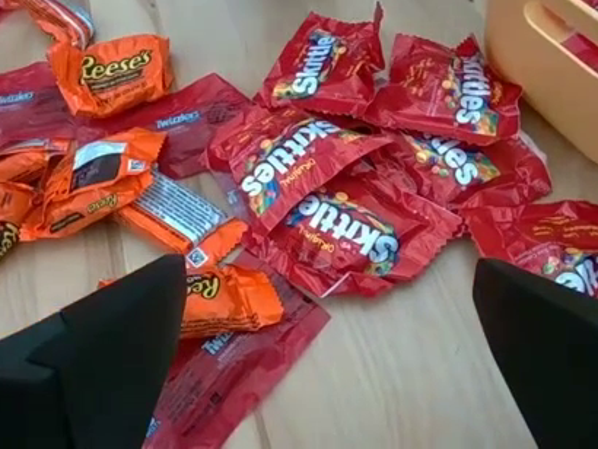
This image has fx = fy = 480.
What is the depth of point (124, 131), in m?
0.264
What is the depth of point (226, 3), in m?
0.323
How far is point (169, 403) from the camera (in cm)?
19.3
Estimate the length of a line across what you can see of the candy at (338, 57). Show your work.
Actual size ≈ 5.9 cm
Edge pixels: (283, 52), (384, 62)
Apparent size = sqrt((384 - 283)^2 + (62 - 52)^2) = 101 px
